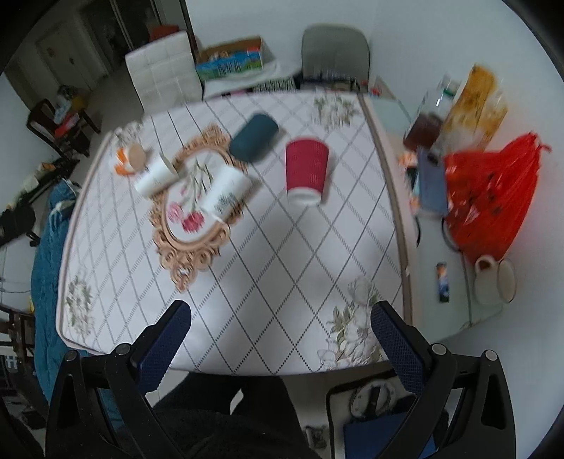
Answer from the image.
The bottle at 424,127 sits 37 cm from the camera.
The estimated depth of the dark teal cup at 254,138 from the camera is 40 cm.
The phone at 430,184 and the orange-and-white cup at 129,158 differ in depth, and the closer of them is the phone.
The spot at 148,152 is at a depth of 46 cm.
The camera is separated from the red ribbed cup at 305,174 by 35 cm.
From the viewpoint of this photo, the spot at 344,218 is 39 cm away.
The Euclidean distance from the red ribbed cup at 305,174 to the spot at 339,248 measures 14 cm.
